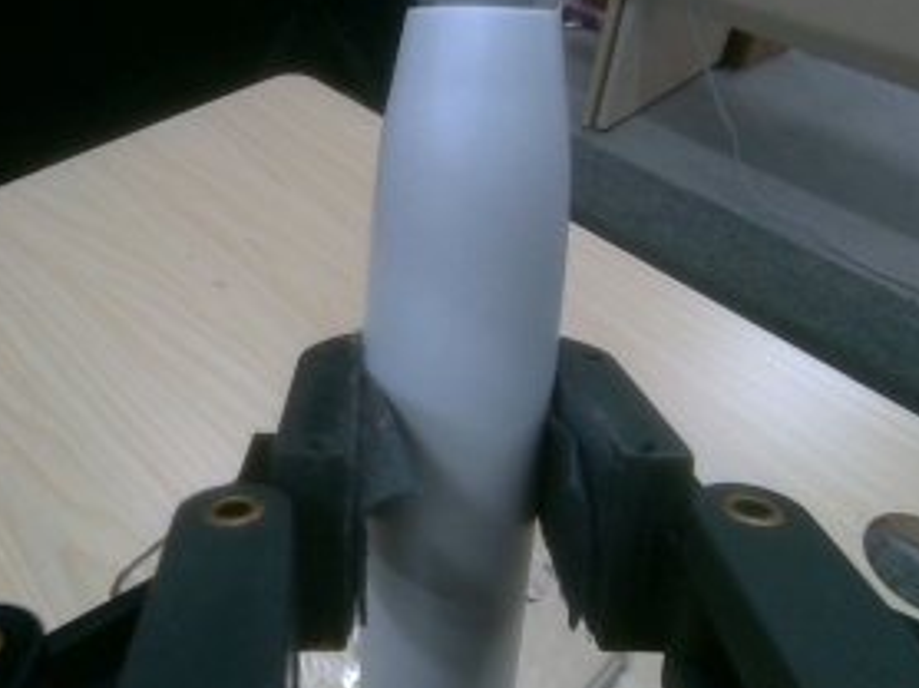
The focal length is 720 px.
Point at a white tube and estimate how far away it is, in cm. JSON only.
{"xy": [474, 157], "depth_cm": 8.2}
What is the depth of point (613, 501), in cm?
7.4
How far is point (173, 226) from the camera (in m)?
0.459
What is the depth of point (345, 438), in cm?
7.5
